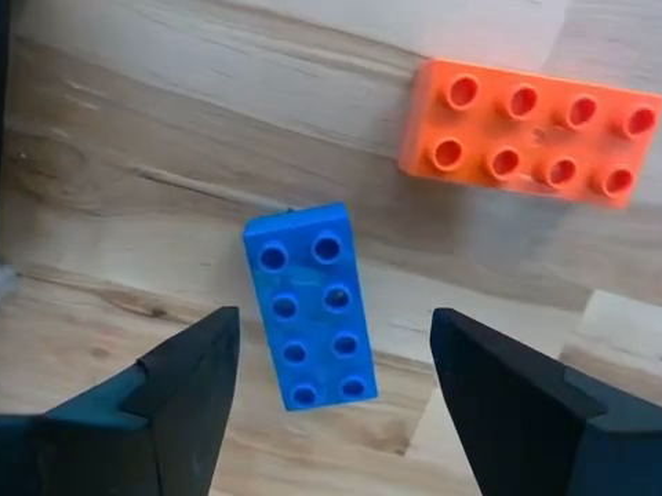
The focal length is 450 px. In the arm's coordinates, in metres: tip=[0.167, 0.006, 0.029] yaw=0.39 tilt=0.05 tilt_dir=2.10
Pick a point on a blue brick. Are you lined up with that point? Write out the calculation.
Blue brick: at (312, 310)
Where the gripper would land: (336, 288)
Gap right in the picture ~ -0.008 m
Gap up in the picture ~ -0.008 m
Picture right, in the arm's axes = (cos(yaw), sin(yaw)) = (cos(0.39), sin(0.39)) = (0.925, 0.380)
Picture up, in the arm's axes = (-sin(yaw), cos(yaw)) = (-0.380, 0.925)
Move = gap right * picture right + gap up * picture up = -0.008 * (0.925, 0.380) + (-0.008) * (-0.380, 0.925) = (-0.004, -0.010) m
Target = tip + move = (0.167, 0.006) + (-0.004, -0.010) = (0.163, -0.004) m
Length of the move = sqrt((-0.004)**2 + (-0.010)**2) = 0.011 m
Lined up (within 0.02 m)? 0.011 < 0.02, so yes
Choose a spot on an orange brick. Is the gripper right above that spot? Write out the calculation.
Orange brick: at (533, 131)
Where the gripper would land: (336, 288)
Gap right in the picture ~ 0.054 m
Gap up in the picture ~ 0.046 m
Picture right, in the arm's axes = (cos(yaw), sin(yaw)) = (cos(0.39), sin(0.39)) = (0.925, 0.380)
Picture up, in the arm's axes = (-sin(yaw), cos(yaw)) = (-0.380, 0.925)
Move = gap right * picture right + gap up * picture up = 0.054 * (0.925, 0.380) + 0.046 * (-0.380, 0.925) = (0.032, 0.063) m
Target = tip + move = (0.167, 0.006) + (0.032, 0.063) = (0.199, 0.069) m
Length of the move = sqrt(0.032**2 + 0.063**2) = 0.071 m
Lined up (within 0.02 m)? 0.071 >= 0.02, so no
